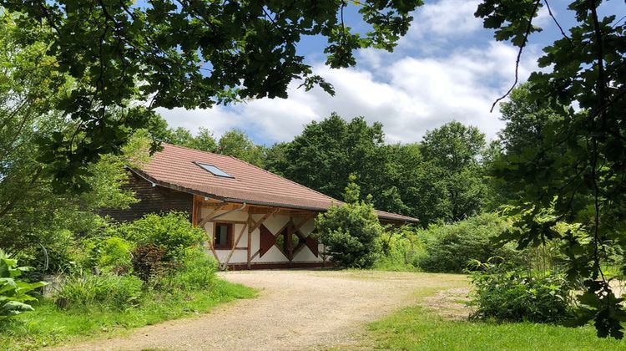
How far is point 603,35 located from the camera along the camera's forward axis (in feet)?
7.50

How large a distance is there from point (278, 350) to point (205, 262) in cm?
478

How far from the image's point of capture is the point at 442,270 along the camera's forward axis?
16734mm

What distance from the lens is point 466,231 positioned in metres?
16.8

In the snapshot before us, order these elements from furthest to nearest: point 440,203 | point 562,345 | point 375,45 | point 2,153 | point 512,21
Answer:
point 440,203, point 2,153, point 562,345, point 375,45, point 512,21

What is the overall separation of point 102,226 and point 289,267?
1043cm

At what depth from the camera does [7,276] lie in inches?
225

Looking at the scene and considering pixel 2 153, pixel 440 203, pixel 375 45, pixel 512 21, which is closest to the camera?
pixel 512 21

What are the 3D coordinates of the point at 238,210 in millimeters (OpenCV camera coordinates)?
(-2305, 1069, 15102)

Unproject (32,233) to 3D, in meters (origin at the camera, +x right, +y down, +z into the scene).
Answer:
(-4.08, 0.84, 7.12)

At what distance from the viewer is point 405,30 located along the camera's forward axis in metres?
3.77

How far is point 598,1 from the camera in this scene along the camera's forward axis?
2.35 metres

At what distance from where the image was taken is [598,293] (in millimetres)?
2000

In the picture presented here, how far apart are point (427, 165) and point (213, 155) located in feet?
77.9

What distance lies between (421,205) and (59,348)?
113 ft

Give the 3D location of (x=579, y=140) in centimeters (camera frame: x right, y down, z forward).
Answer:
(116, -15, 213)

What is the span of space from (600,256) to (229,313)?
6.11 m

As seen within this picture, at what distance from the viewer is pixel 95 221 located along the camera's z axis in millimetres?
7945

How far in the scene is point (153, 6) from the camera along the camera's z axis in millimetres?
3406

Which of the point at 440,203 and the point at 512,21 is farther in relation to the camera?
the point at 440,203

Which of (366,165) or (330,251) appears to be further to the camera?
(366,165)

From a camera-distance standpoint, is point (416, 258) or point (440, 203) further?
point (440, 203)

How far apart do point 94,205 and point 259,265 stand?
9.91 meters
